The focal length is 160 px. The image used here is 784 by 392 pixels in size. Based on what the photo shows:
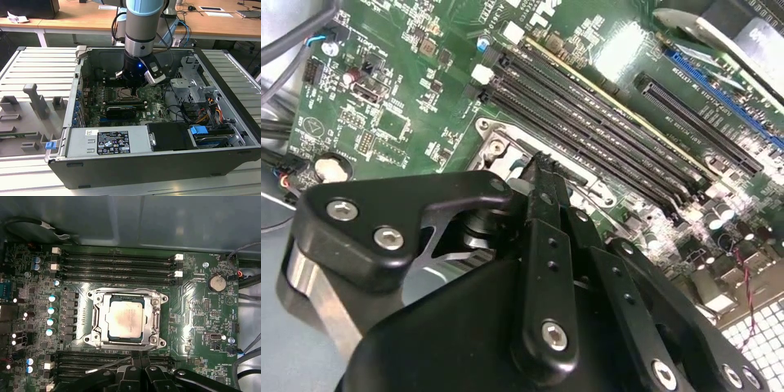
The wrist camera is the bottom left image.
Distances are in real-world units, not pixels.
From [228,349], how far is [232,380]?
38mm

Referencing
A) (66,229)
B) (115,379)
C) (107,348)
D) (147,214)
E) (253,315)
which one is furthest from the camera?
(253,315)

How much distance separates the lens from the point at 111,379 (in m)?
0.105

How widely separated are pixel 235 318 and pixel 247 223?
117mm

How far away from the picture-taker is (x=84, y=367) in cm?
19.7

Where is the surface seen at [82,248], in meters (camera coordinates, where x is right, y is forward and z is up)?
(-0.061, 0.207, 0.061)

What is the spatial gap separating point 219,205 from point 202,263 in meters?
0.097

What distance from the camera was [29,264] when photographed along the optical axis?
0.677 feet

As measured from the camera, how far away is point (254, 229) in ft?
0.495

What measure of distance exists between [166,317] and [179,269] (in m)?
0.061

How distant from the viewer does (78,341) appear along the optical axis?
20.1 centimetres

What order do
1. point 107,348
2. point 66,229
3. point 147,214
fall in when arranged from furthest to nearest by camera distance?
point 107,348 > point 66,229 > point 147,214

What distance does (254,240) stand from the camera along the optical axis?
172 mm

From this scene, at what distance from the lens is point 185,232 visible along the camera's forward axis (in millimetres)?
164

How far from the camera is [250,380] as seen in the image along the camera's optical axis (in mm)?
214

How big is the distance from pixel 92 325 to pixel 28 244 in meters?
0.122

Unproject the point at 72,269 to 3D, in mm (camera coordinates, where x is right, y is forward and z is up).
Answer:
(-71, 203, 33)

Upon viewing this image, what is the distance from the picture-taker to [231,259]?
0.202m

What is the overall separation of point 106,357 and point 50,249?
0.506 feet

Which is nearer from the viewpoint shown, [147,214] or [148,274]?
[147,214]

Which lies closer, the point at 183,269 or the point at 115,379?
the point at 115,379

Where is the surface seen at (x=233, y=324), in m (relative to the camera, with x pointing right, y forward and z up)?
(0.131, 0.202, -0.036)

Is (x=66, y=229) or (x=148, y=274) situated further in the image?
(x=148, y=274)
